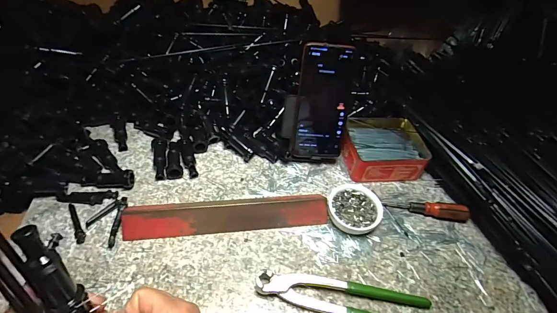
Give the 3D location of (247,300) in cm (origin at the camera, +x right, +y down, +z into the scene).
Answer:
(-3.5, 16.1, 34.8)

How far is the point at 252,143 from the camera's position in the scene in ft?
1.614

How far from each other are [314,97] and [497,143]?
0.264 meters

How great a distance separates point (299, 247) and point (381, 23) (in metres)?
0.515

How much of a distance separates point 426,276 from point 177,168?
1.185 feet

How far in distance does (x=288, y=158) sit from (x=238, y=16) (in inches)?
12.65

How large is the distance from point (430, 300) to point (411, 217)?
11.8cm

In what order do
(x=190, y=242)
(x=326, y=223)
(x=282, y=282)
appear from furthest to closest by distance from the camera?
(x=326, y=223), (x=190, y=242), (x=282, y=282)

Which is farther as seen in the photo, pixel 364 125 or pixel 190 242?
pixel 364 125

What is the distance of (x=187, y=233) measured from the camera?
39.0 centimetres

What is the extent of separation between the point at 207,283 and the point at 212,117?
276mm

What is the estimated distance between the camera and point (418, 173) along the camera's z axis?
1.611 ft

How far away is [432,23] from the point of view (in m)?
0.639

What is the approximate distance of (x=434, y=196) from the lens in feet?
1.590

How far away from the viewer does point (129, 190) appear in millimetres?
430

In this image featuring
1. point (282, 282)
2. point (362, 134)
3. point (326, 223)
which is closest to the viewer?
point (282, 282)

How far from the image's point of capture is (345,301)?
1.173 feet

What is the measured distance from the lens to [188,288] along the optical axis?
0.350 metres

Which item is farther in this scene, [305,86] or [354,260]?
[305,86]

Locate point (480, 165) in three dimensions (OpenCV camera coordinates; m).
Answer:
(0.280, 0.012, 0.431)

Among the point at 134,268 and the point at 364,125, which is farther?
the point at 364,125

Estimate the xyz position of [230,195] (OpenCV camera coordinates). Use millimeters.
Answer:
(-68, 56, 444)

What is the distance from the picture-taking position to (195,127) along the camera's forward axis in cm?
50.5
